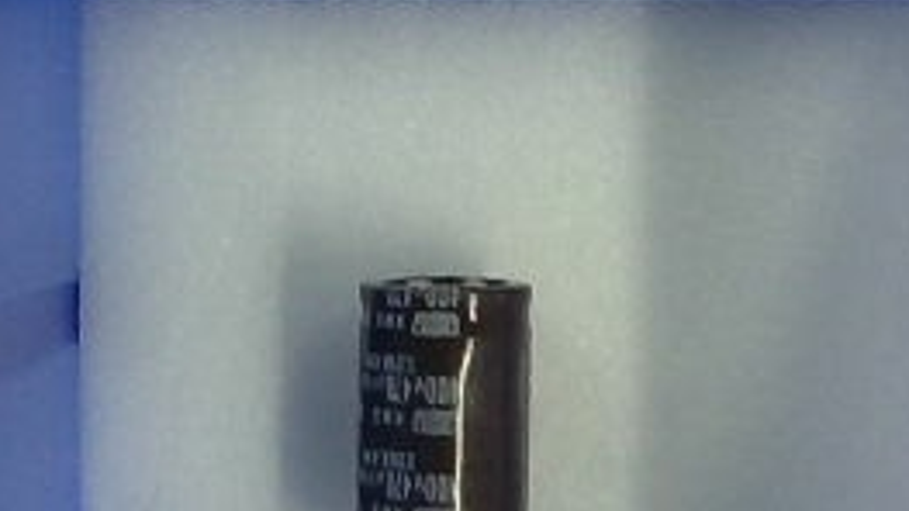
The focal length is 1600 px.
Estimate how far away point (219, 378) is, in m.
0.304
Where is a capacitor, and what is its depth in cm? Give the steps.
Location: (444, 360)
Endpoints: (361, 432), (527, 434)
Size in pixels = sqrt((527 - 361)**2 + (434 - 432)**2) = 166 px
Actual size ~ 2.9 cm
Depth = focal length * actual size / size in pixels = 1600 * 2.9 / 166 = 28.0 cm
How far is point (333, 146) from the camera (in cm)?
30.7
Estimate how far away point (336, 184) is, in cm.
30.7
